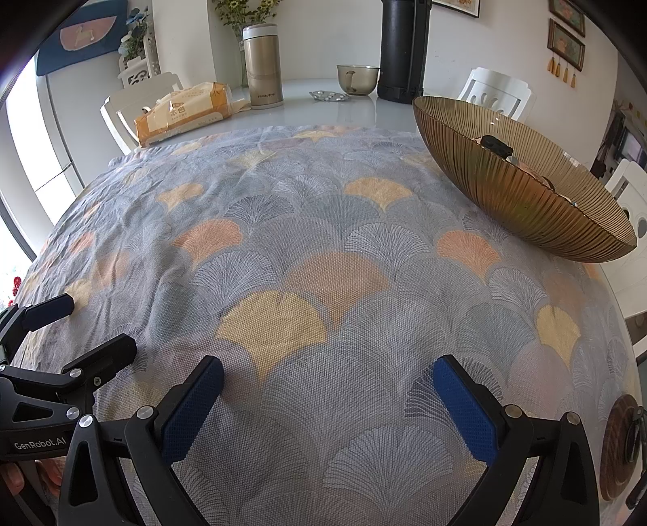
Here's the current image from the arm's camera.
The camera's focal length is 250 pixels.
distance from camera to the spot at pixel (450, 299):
5 in
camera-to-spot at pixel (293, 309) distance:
5 in
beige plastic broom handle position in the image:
not in the image
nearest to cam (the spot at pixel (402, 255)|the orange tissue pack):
the spot at pixel (402, 255)
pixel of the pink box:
pink box not visible
